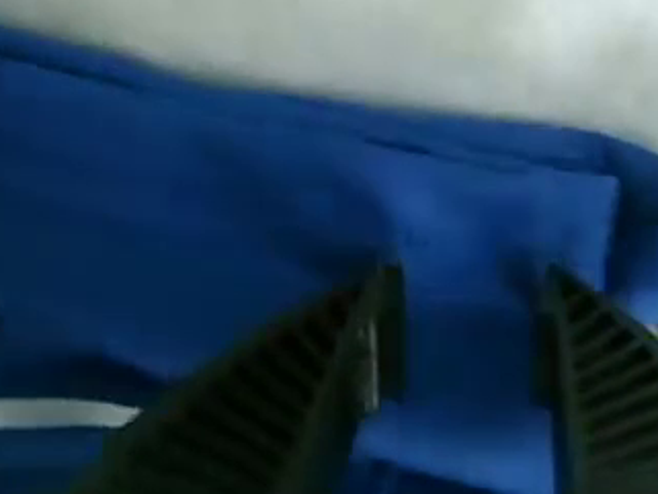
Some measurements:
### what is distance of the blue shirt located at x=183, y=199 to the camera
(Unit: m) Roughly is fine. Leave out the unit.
0.14

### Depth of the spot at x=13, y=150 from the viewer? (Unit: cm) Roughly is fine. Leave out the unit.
14

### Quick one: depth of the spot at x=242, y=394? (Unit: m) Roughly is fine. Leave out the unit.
0.11

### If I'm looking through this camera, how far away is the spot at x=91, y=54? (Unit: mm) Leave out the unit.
132

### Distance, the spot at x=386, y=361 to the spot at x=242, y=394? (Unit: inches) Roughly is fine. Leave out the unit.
1

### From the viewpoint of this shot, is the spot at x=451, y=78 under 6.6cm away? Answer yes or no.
no

